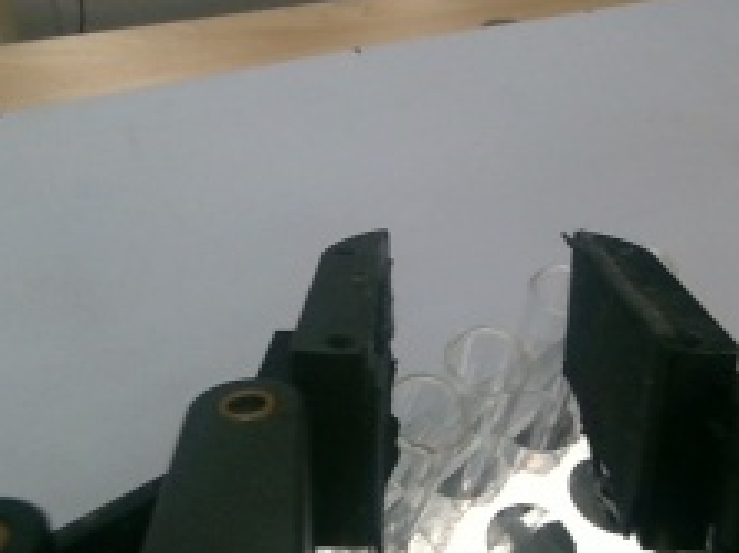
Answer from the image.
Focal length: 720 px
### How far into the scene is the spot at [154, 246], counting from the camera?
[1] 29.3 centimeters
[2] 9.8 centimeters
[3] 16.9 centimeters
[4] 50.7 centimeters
1

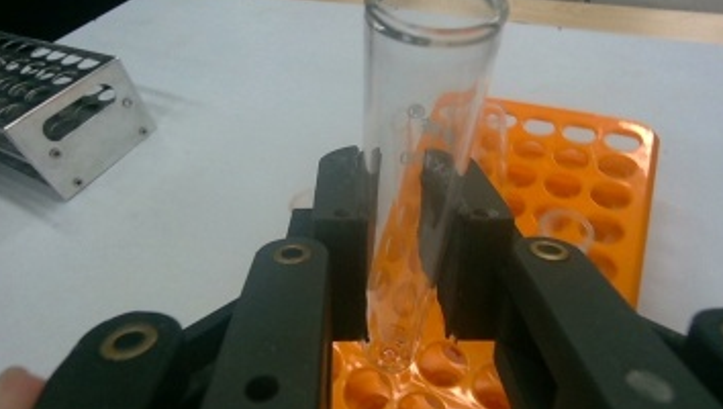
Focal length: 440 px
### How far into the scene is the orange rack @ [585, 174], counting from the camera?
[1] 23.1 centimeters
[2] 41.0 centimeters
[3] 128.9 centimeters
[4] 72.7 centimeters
1

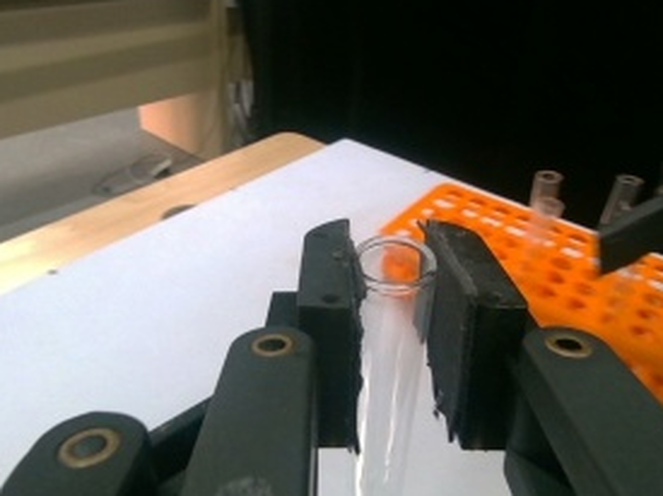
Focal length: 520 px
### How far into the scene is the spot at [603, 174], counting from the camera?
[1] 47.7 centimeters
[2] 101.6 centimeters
2

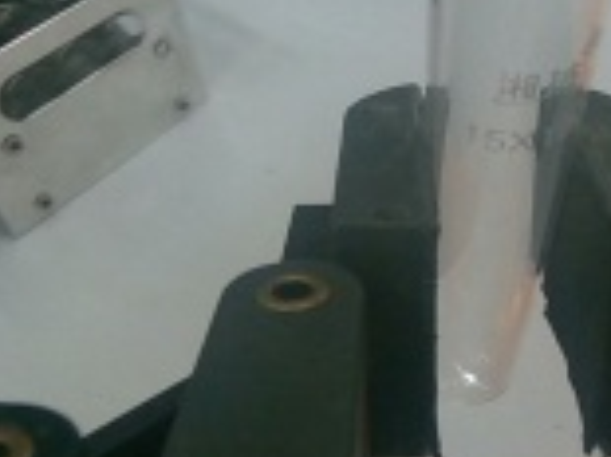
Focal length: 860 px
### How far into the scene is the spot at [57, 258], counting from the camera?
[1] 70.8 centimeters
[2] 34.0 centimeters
2

